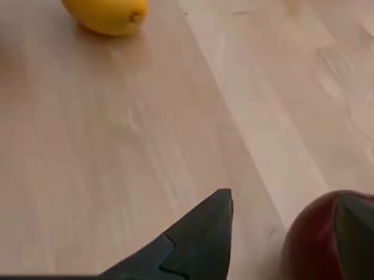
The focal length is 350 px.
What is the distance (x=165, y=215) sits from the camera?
237 mm

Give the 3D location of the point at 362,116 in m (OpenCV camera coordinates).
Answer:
(0.154, -0.021, 0.289)

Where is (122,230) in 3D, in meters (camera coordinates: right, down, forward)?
(-0.039, 0.057, 0.231)

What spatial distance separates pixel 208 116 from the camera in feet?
0.928

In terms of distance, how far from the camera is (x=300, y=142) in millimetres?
272

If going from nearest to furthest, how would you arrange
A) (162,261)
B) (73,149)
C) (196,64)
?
1. (162,261)
2. (73,149)
3. (196,64)

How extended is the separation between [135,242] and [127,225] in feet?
0.040

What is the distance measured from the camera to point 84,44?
1.048 ft

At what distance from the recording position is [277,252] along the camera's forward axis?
0.224m

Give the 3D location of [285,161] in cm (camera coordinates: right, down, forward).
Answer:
(7.5, 1.7, 26.2)

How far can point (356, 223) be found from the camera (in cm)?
8.0

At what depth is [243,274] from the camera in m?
0.216

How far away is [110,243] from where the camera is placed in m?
0.227

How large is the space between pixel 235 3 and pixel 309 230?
0.895 feet

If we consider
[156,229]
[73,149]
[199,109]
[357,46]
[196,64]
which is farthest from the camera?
[357,46]

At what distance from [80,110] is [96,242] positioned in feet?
0.338

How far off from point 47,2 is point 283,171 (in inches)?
10.27

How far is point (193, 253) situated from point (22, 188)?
0.208 meters

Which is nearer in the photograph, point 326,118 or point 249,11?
point 326,118

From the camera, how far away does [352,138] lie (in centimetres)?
27.5

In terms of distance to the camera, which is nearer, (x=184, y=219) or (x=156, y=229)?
(x=184, y=219)
